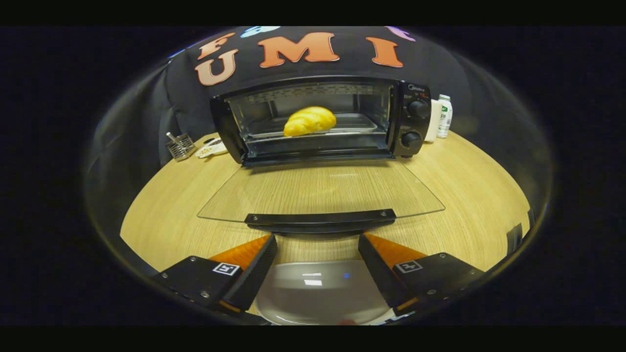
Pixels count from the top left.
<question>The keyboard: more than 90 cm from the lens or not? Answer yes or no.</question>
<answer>can't see any keyboard</answer>
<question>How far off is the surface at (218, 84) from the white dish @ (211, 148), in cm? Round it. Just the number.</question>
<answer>59</answer>
